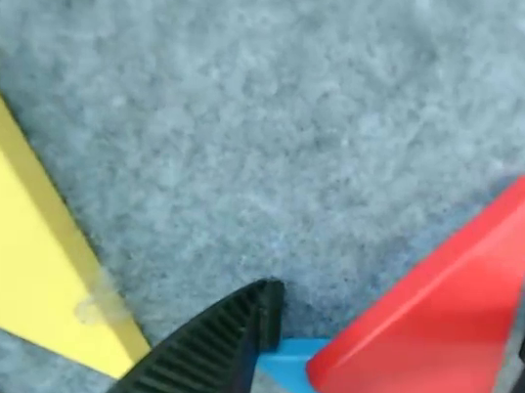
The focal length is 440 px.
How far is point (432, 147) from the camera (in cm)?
9.8
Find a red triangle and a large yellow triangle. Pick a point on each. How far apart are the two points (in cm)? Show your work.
Red triangle: pixel (414, 367), depth ≈ 10.4 cm
Large yellow triangle: pixel (42, 269), depth ≈ 10.6 cm
Gap across the image ≈ 9.1 cm
Depth gap = 10.6 - 10.4 = 0.2 cm
Total distance = sqrt(gap across the image^2 + depth gap^2) = sqrt(9.1^2 + 0.2^2) = 9.1 cm
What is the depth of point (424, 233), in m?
0.106
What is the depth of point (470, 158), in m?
0.098
